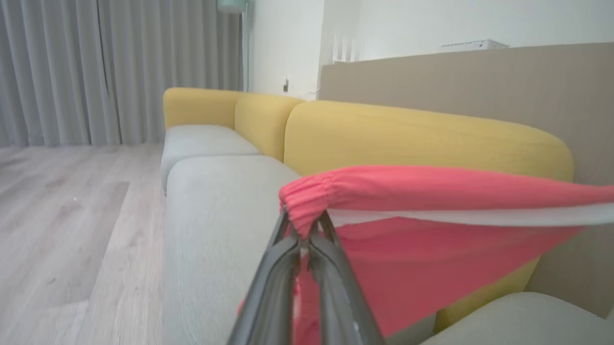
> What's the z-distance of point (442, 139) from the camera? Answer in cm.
63.0 cm
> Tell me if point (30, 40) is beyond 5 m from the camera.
no
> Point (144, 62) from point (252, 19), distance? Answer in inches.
50.9 in
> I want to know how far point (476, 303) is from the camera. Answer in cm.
56.0 cm
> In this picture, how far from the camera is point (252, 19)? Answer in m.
2.800 m
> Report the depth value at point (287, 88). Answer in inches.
82.1 in
